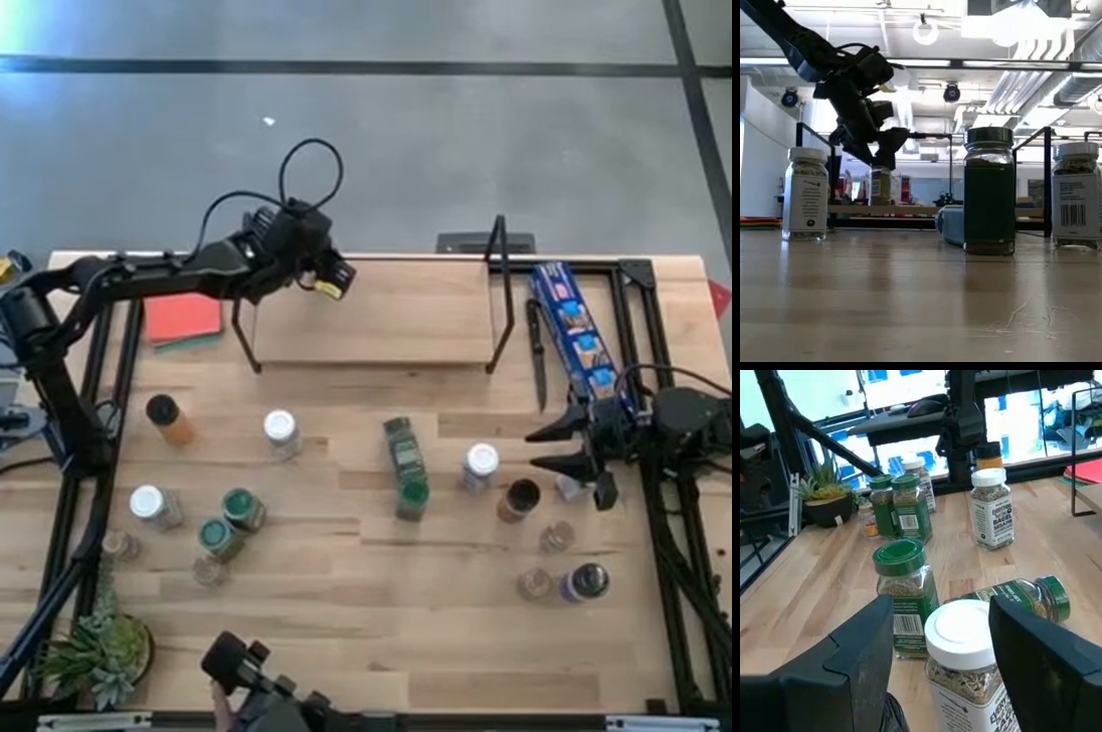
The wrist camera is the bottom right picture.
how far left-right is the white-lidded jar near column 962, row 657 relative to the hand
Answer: Right by 1.4 centimetres.
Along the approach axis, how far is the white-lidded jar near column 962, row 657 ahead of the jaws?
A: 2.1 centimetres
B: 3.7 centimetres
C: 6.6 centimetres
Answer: B
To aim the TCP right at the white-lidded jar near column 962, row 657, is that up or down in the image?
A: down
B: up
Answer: A
